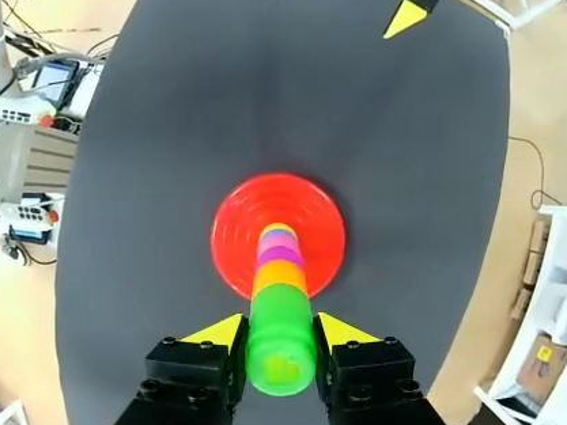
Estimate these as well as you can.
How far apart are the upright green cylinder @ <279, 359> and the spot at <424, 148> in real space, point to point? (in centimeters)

39.1 centimeters

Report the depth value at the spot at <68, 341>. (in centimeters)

37.7 centimeters

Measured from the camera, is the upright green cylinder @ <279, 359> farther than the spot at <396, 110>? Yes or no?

no

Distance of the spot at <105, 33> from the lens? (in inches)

42.7 inches

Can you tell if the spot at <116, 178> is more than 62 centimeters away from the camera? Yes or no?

no

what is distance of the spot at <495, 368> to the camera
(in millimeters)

1149 millimeters

